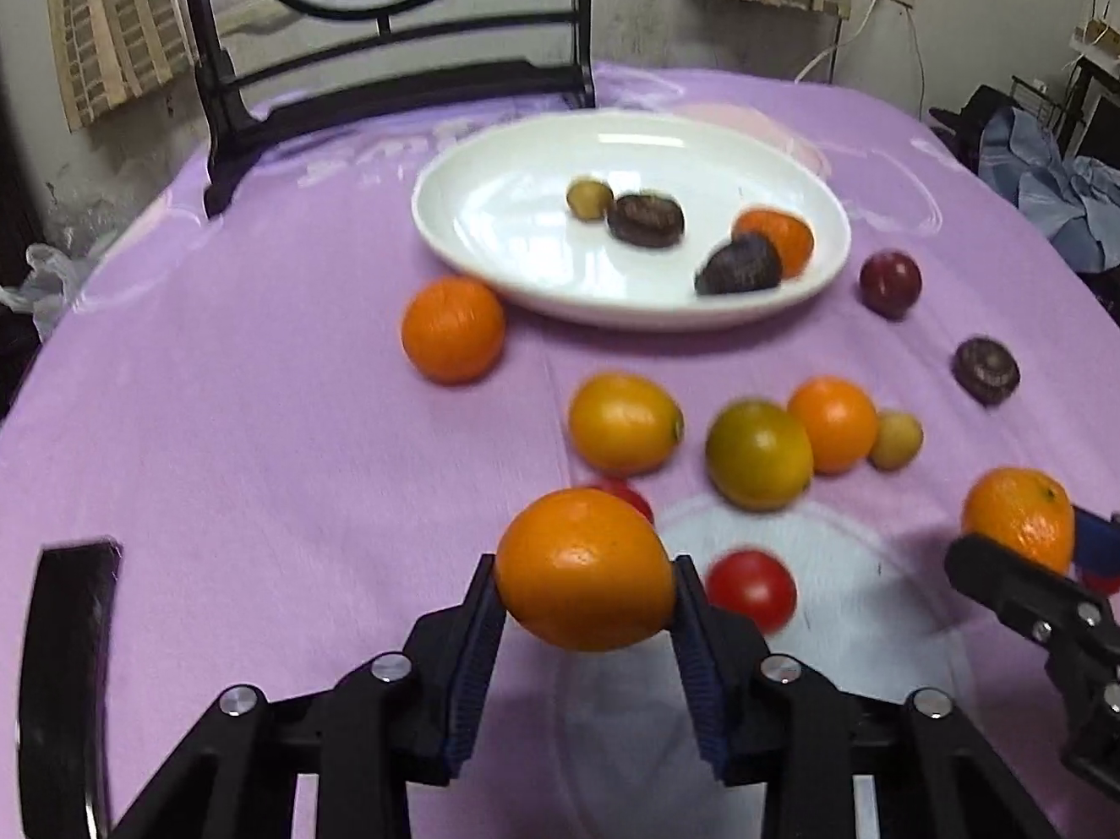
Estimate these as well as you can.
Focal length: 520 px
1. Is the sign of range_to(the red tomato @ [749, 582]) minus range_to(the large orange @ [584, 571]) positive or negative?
positive
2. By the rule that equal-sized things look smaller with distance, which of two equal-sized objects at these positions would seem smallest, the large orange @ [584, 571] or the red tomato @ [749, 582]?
the red tomato
